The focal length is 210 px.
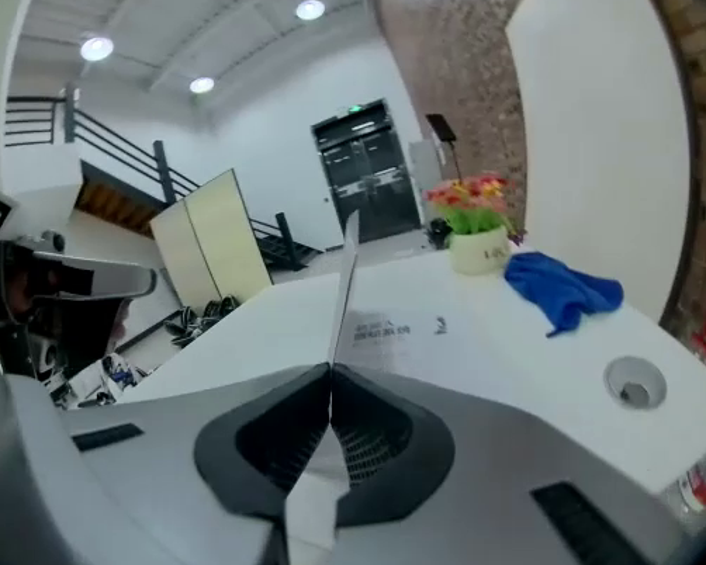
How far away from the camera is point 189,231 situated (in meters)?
2.27

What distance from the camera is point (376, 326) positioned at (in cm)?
32.5

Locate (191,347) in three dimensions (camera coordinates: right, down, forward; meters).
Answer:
(-0.376, 0.164, 0.413)

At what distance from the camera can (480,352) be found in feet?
0.71

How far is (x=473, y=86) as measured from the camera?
1.33 meters

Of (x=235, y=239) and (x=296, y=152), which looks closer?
(x=235, y=239)

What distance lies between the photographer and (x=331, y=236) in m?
5.40

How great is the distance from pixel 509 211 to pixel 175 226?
3916mm

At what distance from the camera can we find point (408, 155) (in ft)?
14.17

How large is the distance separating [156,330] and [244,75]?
6.83 meters

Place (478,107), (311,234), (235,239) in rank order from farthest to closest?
1. (311,234)
2. (235,239)
3. (478,107)

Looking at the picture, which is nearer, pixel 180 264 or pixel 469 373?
pixel 469 373

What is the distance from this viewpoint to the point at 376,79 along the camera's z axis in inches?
144.02

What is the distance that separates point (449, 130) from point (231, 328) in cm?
276.4

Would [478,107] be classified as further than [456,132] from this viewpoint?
No

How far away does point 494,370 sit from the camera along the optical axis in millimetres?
187

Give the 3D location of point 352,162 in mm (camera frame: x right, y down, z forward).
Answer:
(24, -2898, 4641)

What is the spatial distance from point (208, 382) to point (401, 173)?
525.0cm

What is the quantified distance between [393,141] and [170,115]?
18.717 feet

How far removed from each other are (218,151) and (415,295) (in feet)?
22.98

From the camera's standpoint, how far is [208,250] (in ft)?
7.71

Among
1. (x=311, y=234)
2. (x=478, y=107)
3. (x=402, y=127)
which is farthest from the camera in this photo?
(x=311, y=234)

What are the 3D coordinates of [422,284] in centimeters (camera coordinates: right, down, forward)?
(13.8, 0.5, 41.2)
